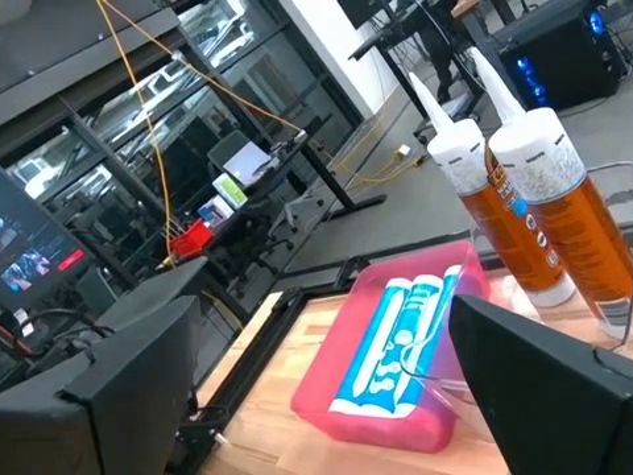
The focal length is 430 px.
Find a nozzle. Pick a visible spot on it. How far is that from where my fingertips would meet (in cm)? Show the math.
Where the fingertips would meet: pixel (333, 310), depth ~ 10.9 cm
Nozzle: pixel (509, 107), depth ~ 31.9 cm
Forward = object depth - fingertip depth = 31.9 - 10.9 = 21.0 cm
Right of the fingertips ~ 15.3 cm
Down from the fingertips ~ -11.6 cm
Straight-line distance = sqrt(forward**2 + right**2 + down**2) = sqrt(21.0**2 + 15.3**2 + (-11.6)**2) = 28.5 cm
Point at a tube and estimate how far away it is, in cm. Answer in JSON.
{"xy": [493, 203], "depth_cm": 41.5}
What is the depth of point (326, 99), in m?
5.209
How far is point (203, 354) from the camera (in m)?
3.379
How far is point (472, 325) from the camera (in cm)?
9.4
